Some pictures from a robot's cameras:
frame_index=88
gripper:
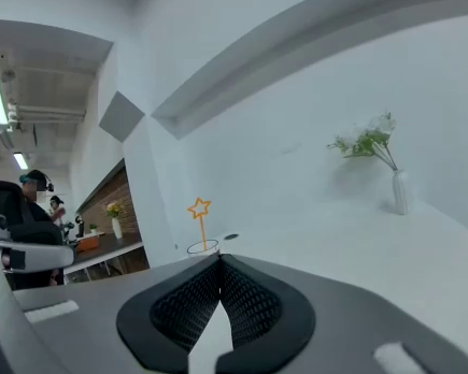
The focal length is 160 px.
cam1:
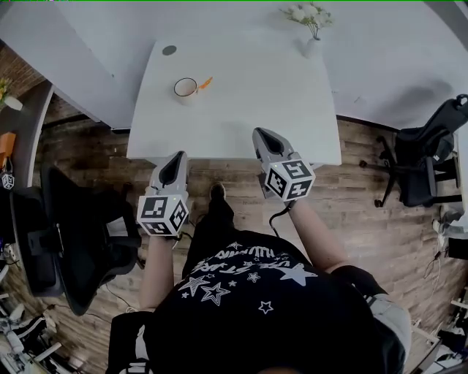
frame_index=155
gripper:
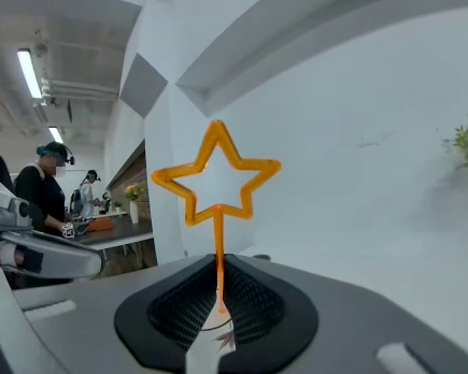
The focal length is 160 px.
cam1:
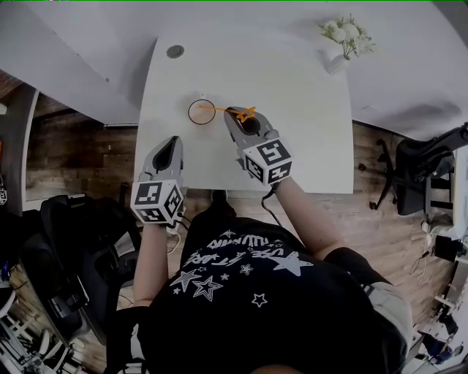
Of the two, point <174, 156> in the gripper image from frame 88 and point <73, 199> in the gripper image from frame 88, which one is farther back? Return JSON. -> {"answer": "point <73, 199> in the gripper image from frame 88"}
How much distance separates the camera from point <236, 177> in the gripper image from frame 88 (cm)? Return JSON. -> {"answer_cm": 73.7}
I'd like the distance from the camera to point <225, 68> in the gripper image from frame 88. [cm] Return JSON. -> {"answer_cm": 60.2}
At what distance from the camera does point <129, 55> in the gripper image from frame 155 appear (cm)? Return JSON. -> {"answer_cm": 61.5}
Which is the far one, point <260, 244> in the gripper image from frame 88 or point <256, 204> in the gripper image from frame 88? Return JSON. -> {"answer": "point <256, 204> in the gripper image from frame 88"}
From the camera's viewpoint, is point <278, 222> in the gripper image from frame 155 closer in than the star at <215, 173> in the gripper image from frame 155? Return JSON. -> {"answer": true}
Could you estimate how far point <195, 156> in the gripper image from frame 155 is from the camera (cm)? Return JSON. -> {"answer_cm": 66.4}
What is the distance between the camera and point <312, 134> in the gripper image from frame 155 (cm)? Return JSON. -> {"answer_cm": 42.0}
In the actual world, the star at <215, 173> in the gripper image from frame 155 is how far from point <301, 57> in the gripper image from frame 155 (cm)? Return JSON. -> {"answer_cm": 54.5}
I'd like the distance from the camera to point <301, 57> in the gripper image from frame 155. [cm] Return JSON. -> {"answer_cm": 39.2}
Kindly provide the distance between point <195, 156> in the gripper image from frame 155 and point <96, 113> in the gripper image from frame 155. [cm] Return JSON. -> {"answer_cm": 380.6}
